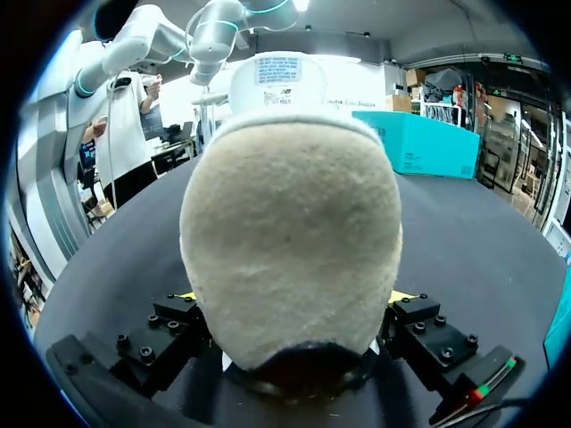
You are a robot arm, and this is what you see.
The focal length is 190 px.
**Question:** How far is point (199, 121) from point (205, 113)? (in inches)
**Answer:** 5.1 inches

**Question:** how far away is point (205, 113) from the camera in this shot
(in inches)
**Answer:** 63.9 inches

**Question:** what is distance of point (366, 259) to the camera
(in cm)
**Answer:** 4.9 centimetres

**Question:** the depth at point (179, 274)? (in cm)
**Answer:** 14.6 centimetres

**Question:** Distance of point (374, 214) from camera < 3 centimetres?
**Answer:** no

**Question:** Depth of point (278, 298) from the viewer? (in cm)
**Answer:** 4.6 centimetres

